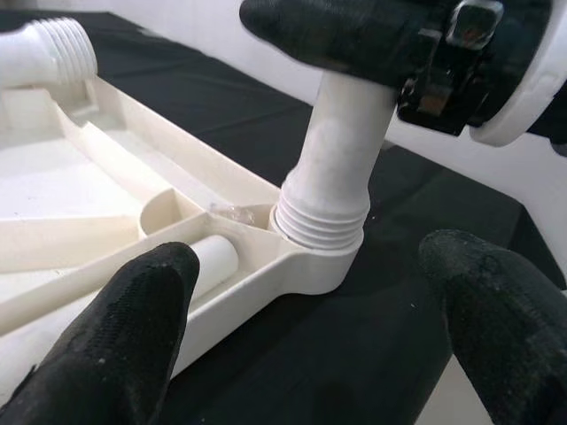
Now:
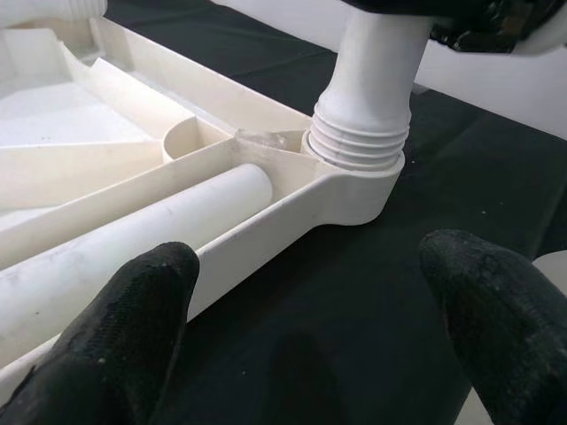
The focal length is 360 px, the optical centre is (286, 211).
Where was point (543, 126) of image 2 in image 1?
[494, 183]
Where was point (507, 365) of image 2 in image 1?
on the gripper
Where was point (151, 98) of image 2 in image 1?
[136, 162]
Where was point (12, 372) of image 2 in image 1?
out of view
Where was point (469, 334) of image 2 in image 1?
on the gripper
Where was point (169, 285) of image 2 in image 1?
on the gripper
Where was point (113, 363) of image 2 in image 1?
on the gripper
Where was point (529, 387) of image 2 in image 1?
on the gripper
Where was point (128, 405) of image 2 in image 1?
on the gripper
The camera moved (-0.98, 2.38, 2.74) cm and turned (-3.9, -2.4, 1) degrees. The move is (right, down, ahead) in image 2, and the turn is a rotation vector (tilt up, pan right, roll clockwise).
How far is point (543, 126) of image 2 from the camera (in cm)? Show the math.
Match in image 1: (494, 183)
Lens distortion: small
Without the rotation = (494, 183) rotated by (3.9, 2.4, -1) degrees = (516, 153)
Shift in x = 516 - 543 = -27 px
Pixels from centre = 516 - 286 = 230 px
Depth = (focal length · move right - pixels from centre · move ahead) / shift = (360 · (-0.98) - 230 · 2.74) / (-27) = (-352.8 - 630.2) / (-27) = -983 / (-27) = 36.4 cm
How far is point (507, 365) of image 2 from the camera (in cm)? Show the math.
Match in image 1: it moves with the camera, so can't triangulate
Depth ≈ 6.4 cm
